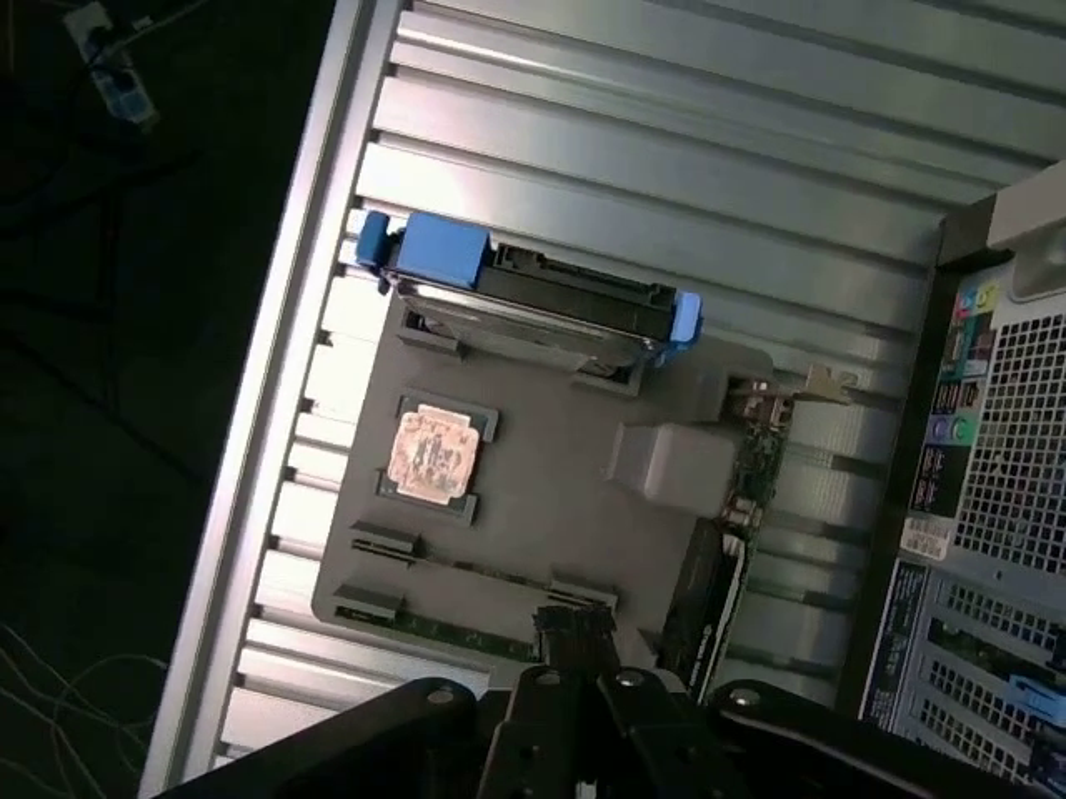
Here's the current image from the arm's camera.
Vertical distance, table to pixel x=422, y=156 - 0.0 in
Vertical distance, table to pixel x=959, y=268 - 1.1 in
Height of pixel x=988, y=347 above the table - 2.1 in
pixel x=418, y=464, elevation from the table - 0.9 in
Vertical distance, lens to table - 14.7 in
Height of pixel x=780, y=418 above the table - 3.1 in
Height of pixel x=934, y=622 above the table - 1.2 in
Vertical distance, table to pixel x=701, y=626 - 3.1 in
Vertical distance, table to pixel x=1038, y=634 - 3.7 in
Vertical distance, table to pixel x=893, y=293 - 0.0 in
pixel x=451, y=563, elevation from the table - 0.7 in
